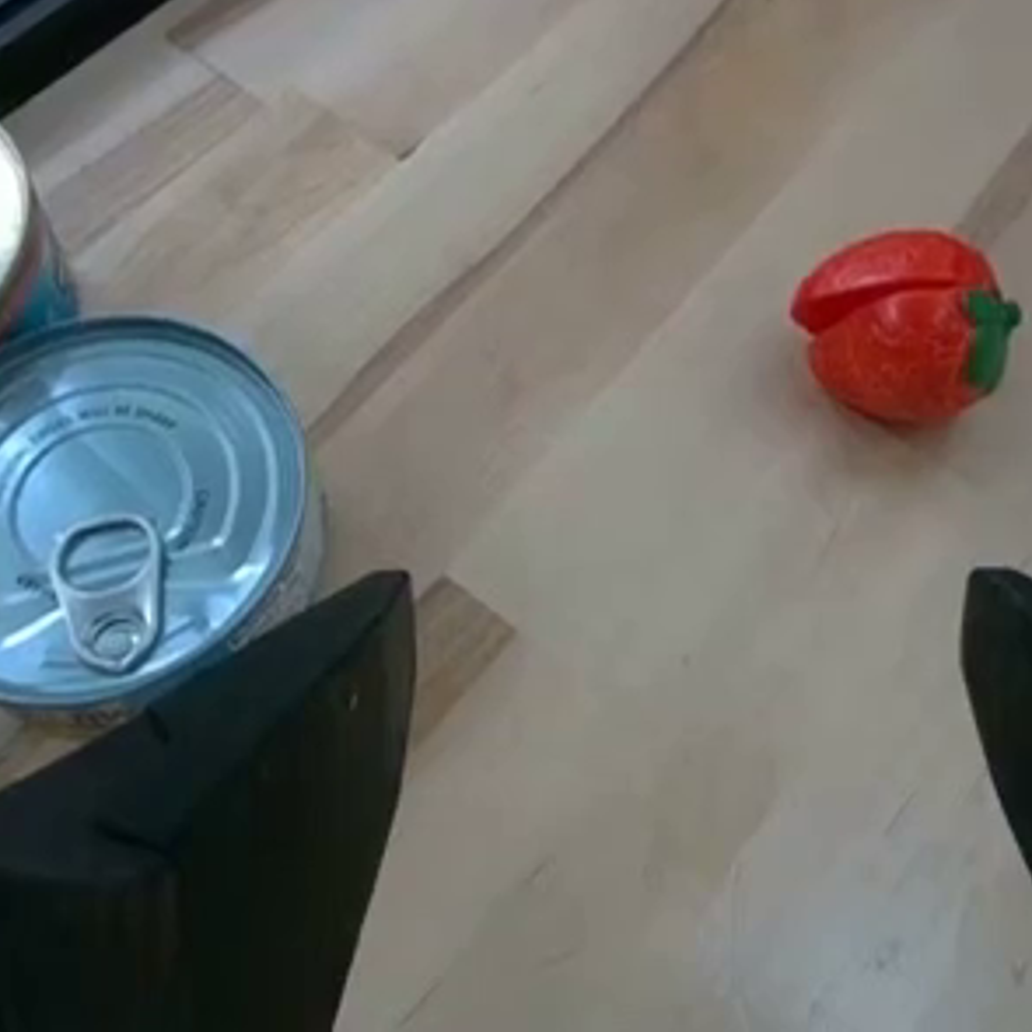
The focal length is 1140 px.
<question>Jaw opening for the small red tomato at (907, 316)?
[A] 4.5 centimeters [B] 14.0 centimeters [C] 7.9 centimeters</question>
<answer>[A] 4.5 centimeters</answer>
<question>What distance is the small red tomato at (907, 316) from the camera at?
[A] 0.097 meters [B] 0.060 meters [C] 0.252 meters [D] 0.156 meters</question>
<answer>[C] 0.252 meters</answer>
